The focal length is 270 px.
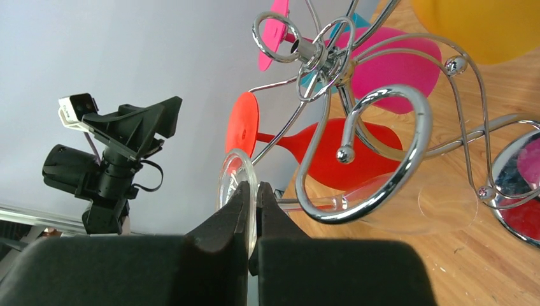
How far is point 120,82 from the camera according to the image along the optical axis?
28.30 inches

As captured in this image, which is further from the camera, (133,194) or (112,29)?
(112,29)

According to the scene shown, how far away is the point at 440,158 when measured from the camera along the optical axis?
42.7cm

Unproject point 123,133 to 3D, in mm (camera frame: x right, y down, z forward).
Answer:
(-213, -26, 403)

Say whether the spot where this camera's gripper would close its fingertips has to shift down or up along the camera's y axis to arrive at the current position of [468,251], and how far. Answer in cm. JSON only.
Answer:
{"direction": "down", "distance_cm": 11.0}

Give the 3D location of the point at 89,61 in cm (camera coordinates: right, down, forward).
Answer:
(-44.9, -22.7, 68.5)

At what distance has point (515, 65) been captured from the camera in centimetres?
36.9

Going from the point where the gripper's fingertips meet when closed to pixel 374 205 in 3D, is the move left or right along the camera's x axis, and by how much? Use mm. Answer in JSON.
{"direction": "right", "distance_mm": 34}

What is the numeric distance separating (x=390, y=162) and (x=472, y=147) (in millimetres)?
202

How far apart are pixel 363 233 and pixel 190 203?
57.8 centimetres

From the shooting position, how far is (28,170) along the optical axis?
29.65 inches

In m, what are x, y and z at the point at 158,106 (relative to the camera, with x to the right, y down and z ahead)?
(-0.155, -0.063, 0.388)

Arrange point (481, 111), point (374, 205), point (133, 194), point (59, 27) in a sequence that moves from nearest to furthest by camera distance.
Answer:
point (374, 205) → point (481, 111) → point (133, 194) → point (59, 27)

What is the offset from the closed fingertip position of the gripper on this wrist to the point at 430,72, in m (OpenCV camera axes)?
(0.158, -0.093, 0.104)

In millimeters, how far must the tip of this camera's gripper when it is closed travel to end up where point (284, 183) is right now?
808

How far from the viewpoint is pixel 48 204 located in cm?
80.0

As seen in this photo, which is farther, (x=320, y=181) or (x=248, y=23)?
(x=248, y=23)

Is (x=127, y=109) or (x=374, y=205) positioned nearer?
(x=374, y=205)

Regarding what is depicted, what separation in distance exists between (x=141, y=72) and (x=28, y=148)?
37.1 cm

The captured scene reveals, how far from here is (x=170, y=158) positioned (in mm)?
826

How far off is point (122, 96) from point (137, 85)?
0.168ft

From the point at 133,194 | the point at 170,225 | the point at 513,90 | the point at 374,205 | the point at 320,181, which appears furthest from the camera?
the point at 170,225

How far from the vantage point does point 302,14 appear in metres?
0.750

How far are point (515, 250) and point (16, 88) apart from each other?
3.323ft

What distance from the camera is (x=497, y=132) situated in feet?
1.195

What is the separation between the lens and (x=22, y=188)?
2.519 ft

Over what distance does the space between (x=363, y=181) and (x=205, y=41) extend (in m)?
0.607
